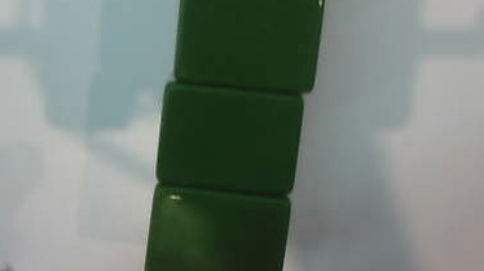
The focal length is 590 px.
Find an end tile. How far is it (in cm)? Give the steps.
Pixel: (218, 239)
Endpoints: (149, 233), (284, 248)
Size in pixels = sqrt((284 - 149)^2 + (248 - 233)^2) = 136 px
Actual size: about 4.3 cm
Distance = focal length * actual size / size in pixels = 590 * 4.3 / 136 = 18.7 cm
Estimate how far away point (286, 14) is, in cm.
17.7
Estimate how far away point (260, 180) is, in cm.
18.3
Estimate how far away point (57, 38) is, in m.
0.222
